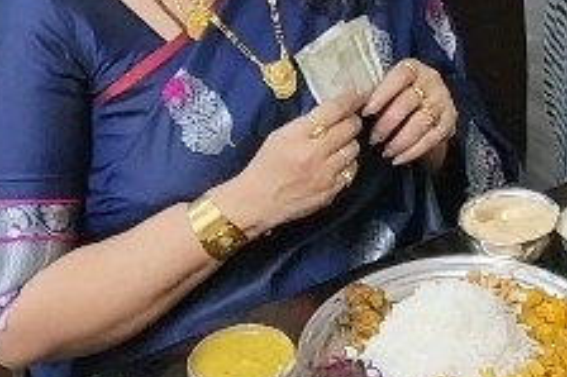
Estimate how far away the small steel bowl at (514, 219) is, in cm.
138.6
